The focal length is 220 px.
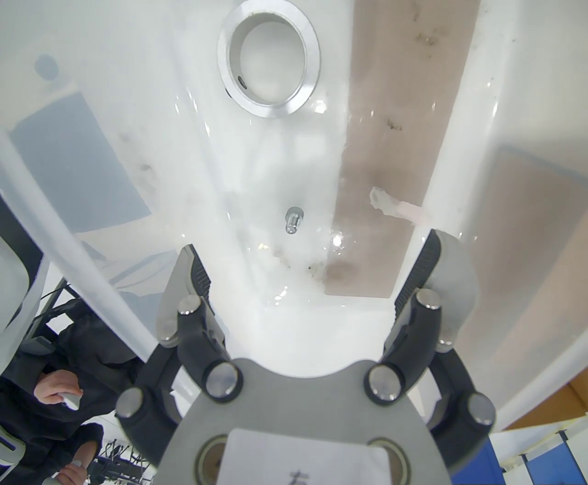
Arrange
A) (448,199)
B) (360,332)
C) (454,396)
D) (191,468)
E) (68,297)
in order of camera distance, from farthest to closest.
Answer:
(68,297), (360,332), (448,199), (454,396), (191,468)

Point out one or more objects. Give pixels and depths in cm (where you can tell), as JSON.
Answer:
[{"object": "small metal pin", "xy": [292, 219], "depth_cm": 15.1}, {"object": "pale elongated scrap", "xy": [397, 207], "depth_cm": 15.4}, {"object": "metal ring", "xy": [269, 56]}]

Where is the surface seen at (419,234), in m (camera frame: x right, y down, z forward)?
(0.088, 0.001, 0.166)

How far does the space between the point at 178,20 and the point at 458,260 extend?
6.64 inches

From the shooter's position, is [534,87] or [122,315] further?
[534,87]

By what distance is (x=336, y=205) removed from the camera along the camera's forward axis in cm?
15.5

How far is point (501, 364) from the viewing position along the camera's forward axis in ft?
0.42

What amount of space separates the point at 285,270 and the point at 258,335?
0.376 ft

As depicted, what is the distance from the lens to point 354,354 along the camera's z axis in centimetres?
27.2

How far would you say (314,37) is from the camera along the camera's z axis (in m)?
0.09

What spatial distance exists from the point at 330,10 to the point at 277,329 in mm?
262

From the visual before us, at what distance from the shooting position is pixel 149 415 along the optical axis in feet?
0.20

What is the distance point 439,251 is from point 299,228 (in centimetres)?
9.6

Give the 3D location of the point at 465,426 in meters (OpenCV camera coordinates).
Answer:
(0.047, 0.056, 0.060)

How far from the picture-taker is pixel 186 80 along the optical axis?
113mm

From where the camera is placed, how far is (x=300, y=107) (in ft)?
0.39

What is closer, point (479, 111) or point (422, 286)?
point (422, 286)

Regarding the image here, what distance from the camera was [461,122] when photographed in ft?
0.40
